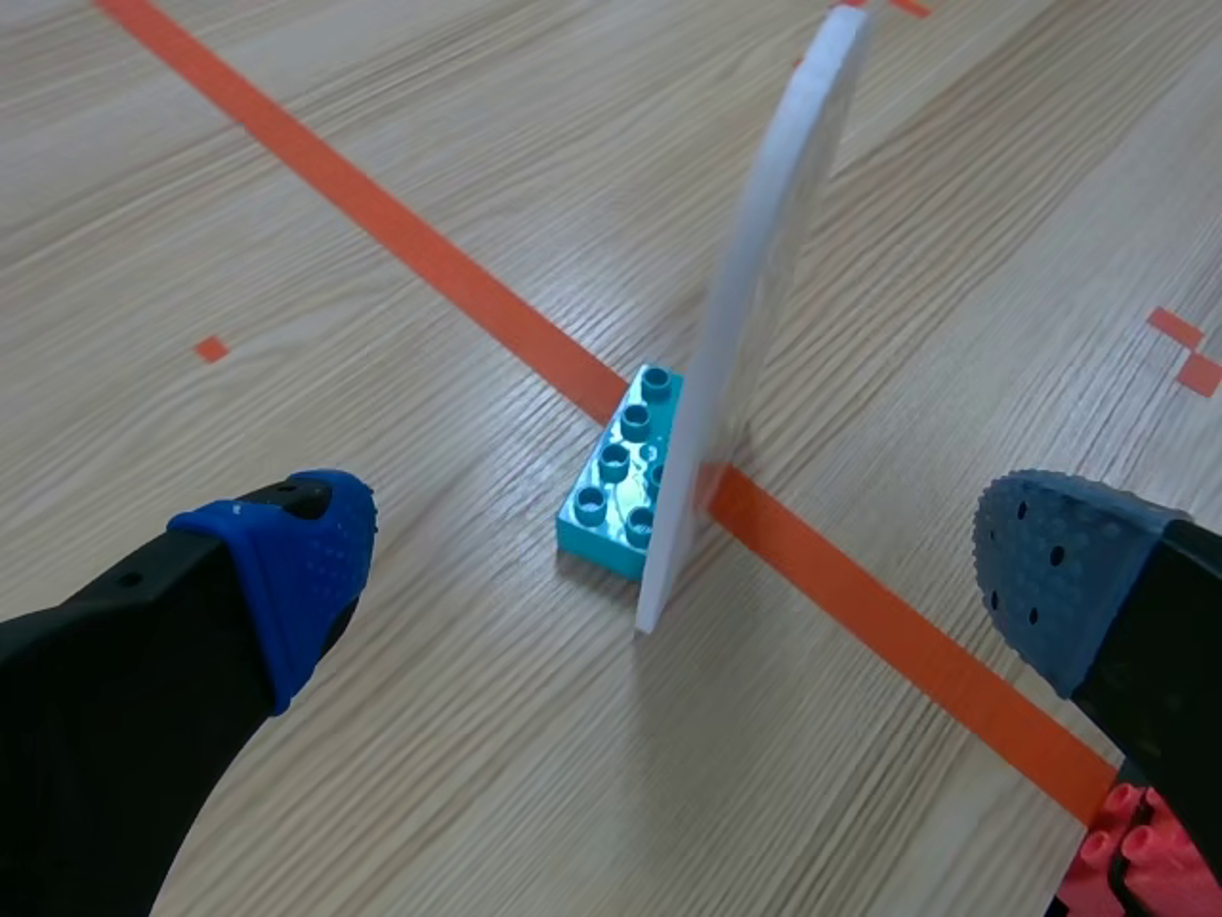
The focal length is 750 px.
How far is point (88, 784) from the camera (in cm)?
6.6
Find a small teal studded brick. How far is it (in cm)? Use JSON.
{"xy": [604, 520], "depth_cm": 21.8}
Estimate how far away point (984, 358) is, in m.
0.28
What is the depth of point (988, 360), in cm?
28.3
